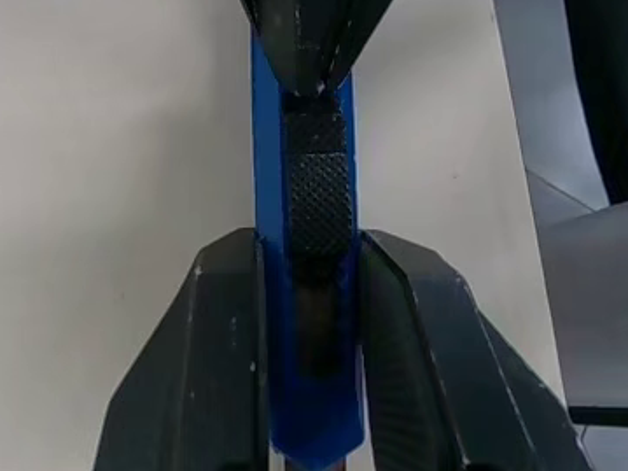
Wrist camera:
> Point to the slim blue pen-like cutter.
x=300, y=179
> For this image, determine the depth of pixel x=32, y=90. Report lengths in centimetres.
About 10.8 centimetres.
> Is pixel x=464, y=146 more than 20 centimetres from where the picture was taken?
No
